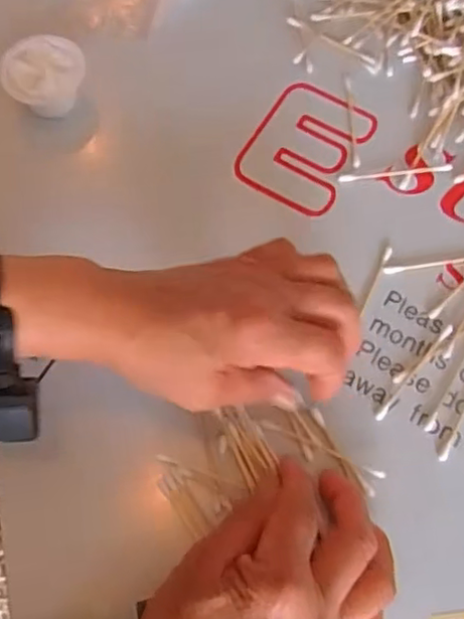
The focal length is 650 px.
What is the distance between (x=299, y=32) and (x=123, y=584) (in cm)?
37.6

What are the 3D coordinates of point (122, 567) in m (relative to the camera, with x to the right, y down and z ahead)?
(-0.059, 0.138, 0.345)

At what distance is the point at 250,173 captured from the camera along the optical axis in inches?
16.80

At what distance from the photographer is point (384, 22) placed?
1.498ft

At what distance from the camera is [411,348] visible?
0.39m

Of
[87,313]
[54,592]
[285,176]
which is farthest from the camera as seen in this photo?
[285,176]

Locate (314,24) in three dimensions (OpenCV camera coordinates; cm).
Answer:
(5.9, -20.3, 46.3)

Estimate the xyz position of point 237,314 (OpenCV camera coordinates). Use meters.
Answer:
(0.002, 0.002, 0.294)

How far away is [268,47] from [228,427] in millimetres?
268

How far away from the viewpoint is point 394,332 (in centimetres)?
38.9

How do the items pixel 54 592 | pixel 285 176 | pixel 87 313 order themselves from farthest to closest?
pixel 285 176 → pixel 54 592 → pixel 87 313

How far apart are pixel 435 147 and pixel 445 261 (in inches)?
3.15

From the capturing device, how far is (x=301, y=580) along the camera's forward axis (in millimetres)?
279

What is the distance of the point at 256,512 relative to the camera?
31.9cm

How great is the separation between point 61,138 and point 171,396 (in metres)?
0.22

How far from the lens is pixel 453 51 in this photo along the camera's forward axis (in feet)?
1.44

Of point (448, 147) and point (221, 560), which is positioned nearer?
point (221, 560)

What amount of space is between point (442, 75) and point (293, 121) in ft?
0.34

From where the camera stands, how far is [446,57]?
43.9cm

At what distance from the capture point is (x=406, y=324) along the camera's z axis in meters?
0.39

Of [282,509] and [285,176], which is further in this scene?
[285,176]

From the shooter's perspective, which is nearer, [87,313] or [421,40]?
[87,313]

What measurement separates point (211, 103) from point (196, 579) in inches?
11.92
